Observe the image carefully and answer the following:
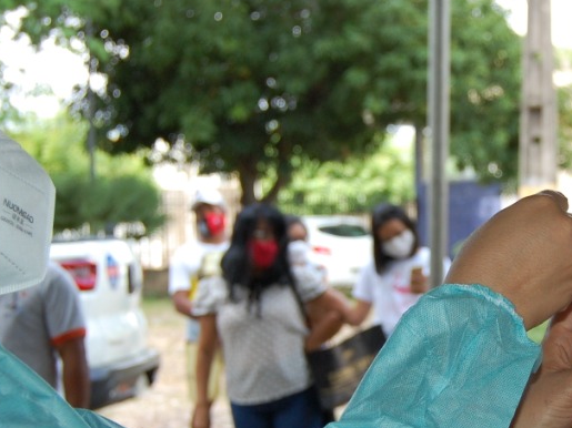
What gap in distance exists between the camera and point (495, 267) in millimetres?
1405

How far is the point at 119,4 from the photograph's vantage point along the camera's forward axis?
16690 mm

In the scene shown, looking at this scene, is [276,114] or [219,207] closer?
[219,207]

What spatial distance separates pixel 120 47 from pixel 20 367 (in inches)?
804

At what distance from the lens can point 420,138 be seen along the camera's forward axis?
846 inches

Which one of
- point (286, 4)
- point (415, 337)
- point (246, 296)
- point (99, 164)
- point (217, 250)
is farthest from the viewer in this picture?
point (99, 164)

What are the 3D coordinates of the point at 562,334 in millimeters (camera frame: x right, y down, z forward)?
(360, 157, 1714)

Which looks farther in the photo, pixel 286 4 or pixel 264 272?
pixel 286 4

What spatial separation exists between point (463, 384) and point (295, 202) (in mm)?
32276

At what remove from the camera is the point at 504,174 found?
72.4ft

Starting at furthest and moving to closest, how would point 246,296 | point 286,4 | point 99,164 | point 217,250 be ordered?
point 99,164 → point 286,4 → point 217,250 → point 246,296

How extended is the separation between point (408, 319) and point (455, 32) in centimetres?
2045

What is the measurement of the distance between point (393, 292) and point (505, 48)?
1473cm

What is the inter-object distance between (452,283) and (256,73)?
19.9 m

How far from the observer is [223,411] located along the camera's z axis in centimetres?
1186

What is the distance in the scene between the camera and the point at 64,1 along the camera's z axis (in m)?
12.5

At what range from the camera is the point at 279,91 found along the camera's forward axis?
21.5m

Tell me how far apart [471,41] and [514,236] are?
20362 mm

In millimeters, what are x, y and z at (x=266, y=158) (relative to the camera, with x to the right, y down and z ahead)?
(-318, -925, 22480)

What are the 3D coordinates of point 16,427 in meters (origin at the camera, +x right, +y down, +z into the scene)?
(-0.24, 0.19, 1.22)

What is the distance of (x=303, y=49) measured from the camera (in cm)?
2040

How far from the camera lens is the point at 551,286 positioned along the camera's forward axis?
56.6 inches

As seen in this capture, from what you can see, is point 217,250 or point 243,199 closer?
point 217,250
